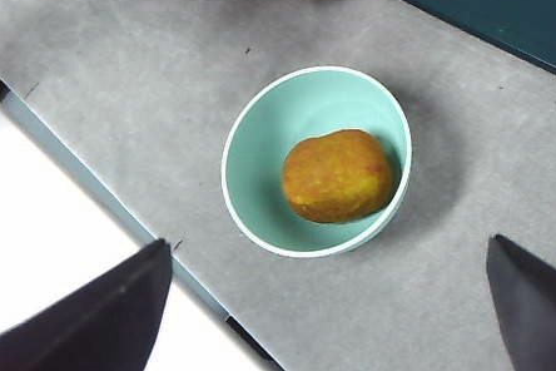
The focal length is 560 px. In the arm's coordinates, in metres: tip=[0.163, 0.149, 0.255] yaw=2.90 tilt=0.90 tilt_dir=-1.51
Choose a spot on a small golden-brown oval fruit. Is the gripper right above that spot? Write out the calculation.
Small golden-brown oval fruit: pixel (338, 174)
Where the gripper would land: (470, 351)
Error right in the image ≈ -0.061 m
Error up in the image ≈ 0.094 m
Image right, in the arm's axes = (cos(yaw), sin(yaw)) = (cos(2.90), sin(2.90)) = (-0.971, 0.239)
Image up, in the arm's axes = (-sin(yaw), cos(yaw)) = (-0.239, -0.971)
Move = error right * image right + error up * image up = -0.061 * (-0.971, 0.239) + 0.094 * (-0.239, -0.971) = (0.037, -0.106) m
New position = tip + move = (0.163, 0.149) + (0.037, -0.106) = (0.200, 0.043) m
Distance to move = sqrt(0.037^2 + (-0.106)^2) = 0.112 m
Lined up (within 0.02 m)? 0.112 >= 0.02, so no
